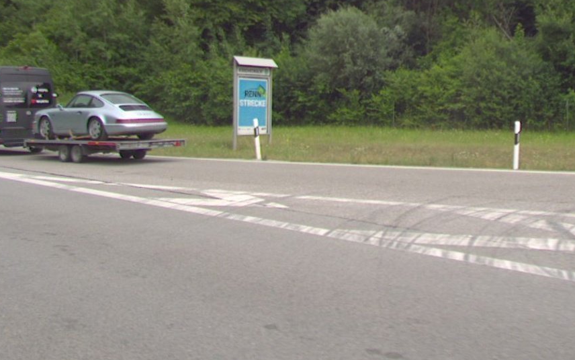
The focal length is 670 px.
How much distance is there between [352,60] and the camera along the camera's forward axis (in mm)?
35625

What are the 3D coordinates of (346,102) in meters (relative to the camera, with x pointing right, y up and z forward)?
(3.24, 4.09, 36.56)

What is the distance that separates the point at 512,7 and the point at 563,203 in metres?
37.7

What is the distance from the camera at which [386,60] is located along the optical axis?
36715 millimetres

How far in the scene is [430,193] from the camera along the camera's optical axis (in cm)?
1038

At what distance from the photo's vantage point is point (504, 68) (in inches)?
1194

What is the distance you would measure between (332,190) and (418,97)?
23845 millimetres

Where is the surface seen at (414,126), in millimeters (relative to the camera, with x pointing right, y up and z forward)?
(6544, 2624, 33866)

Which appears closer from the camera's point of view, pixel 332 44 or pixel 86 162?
pixel 86 162

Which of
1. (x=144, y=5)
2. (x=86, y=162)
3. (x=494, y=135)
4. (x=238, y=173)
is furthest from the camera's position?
(x=144, y=5)

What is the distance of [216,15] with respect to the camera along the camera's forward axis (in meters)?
45.0

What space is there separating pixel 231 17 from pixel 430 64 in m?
14.7

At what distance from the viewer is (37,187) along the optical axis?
12.7 m

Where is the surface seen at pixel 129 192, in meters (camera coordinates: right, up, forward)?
(-2.53, -0.16, 11.48)

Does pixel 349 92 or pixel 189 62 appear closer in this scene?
pixel 349 92

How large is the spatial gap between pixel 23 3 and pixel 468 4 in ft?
103

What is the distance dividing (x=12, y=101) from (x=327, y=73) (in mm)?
20469

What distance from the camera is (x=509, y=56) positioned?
30.8 meters

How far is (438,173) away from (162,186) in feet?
17.5

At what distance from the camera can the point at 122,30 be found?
45.1 metres

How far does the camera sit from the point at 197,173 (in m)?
14.6

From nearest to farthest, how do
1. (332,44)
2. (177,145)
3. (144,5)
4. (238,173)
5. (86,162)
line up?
(238,173), (177,145), (86,162), (332,44), (144,5)
